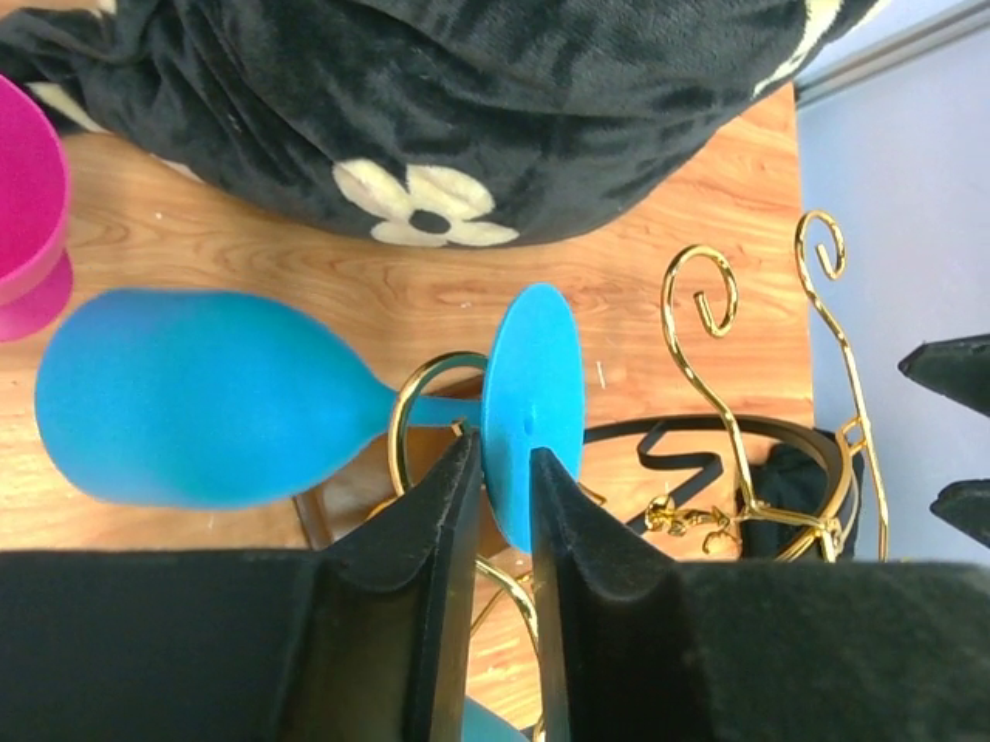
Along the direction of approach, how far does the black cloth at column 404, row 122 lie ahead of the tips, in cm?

~18.5 centimeters

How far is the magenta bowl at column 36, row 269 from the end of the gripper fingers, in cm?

~18.0 centimeters

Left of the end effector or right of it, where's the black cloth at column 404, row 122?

left

